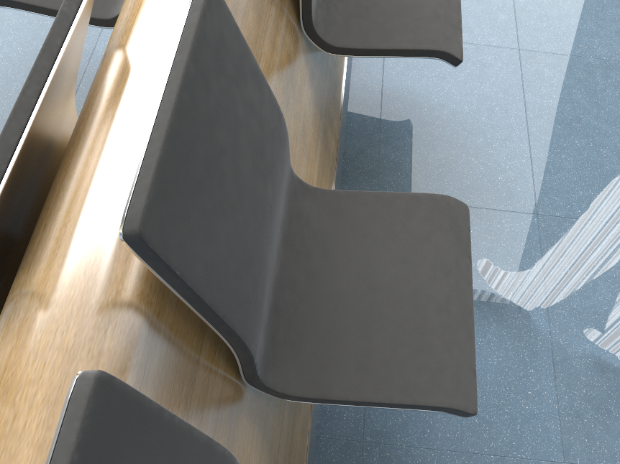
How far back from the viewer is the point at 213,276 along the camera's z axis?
3.01ft

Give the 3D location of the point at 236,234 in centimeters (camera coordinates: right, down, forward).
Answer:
(-11, 0, 100)

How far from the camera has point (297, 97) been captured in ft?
5.26

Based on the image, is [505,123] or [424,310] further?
[505,123]

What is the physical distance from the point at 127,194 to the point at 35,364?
0.27 meters

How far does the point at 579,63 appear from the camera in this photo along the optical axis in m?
2.30

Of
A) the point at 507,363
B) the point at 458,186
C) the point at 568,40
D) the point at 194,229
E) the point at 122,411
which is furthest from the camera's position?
the point at 568,40

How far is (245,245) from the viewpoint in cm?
103

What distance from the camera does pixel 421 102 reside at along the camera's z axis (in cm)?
215

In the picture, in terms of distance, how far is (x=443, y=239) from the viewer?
4.45ft

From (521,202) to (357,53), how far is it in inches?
27.0

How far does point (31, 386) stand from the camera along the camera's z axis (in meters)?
0.76

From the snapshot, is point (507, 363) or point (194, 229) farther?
point (507, 363)

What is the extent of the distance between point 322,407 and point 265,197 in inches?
26.2

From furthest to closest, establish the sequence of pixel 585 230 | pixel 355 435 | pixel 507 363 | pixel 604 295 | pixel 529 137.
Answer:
pixel 529 137, pixel 604 295, pixel 507 363, pixel 355 435, pixel 585 230

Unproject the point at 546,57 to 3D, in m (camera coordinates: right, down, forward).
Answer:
(0.86, -0.64, 2.31)

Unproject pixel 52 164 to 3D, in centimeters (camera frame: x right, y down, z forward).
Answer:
(-49, -13, 123)

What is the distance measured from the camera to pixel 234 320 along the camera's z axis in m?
0.96

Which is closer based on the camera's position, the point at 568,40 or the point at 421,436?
the point at 421,436

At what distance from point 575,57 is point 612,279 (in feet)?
3.05

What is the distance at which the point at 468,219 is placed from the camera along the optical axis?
1422 mm

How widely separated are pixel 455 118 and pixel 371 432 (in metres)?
1.10

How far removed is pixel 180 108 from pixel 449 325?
68 centimetres
